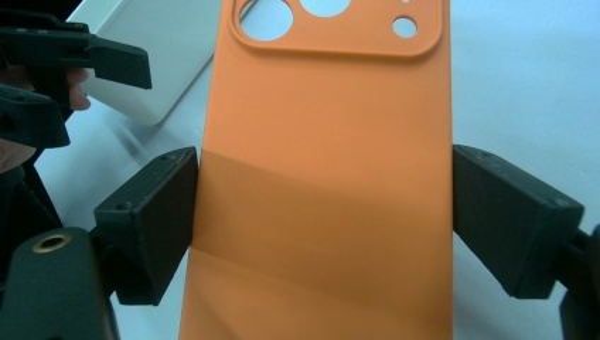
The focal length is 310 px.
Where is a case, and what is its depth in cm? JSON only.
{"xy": [326, 106], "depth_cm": 8.5}
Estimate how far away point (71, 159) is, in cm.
39.3
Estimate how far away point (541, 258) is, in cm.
6.3
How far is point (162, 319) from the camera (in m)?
0.214
